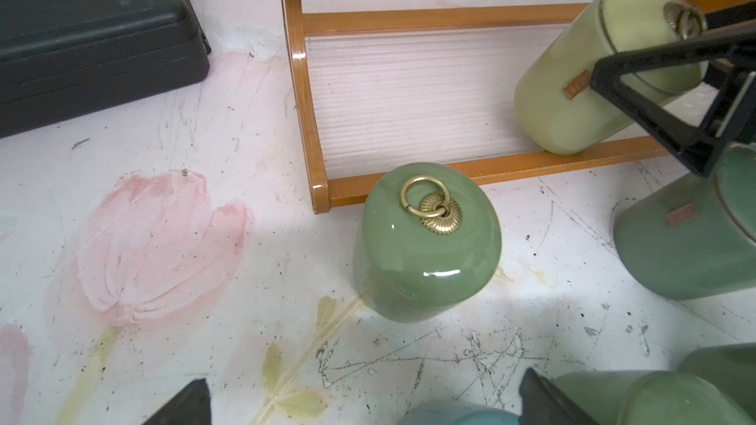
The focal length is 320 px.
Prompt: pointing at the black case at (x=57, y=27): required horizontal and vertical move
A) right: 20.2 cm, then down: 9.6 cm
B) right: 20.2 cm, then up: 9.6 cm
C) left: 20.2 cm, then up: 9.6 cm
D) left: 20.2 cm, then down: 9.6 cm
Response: C

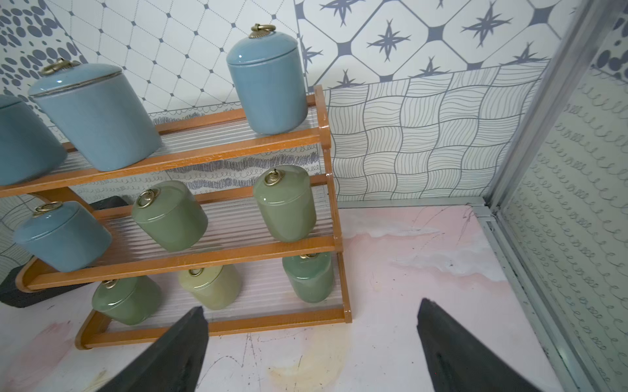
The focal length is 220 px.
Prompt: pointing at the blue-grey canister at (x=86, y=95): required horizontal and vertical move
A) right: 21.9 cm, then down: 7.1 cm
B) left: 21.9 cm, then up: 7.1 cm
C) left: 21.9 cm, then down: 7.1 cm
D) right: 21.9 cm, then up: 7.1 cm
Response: B

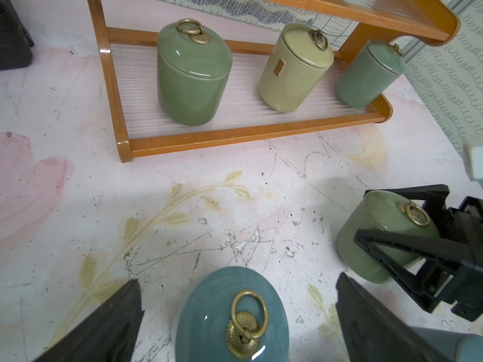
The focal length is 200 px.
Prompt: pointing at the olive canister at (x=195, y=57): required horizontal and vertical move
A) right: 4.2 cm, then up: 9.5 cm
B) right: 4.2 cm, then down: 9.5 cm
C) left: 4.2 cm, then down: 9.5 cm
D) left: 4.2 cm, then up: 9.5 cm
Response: D

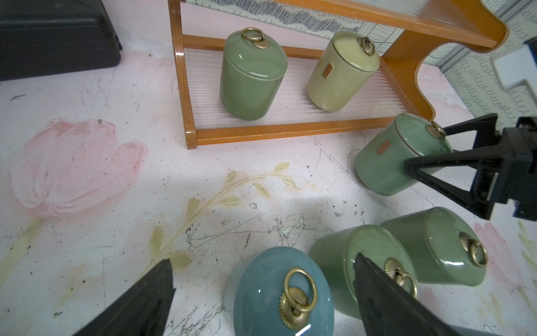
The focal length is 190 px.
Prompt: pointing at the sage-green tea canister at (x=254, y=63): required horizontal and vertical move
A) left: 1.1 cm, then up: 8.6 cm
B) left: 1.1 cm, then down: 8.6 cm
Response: A

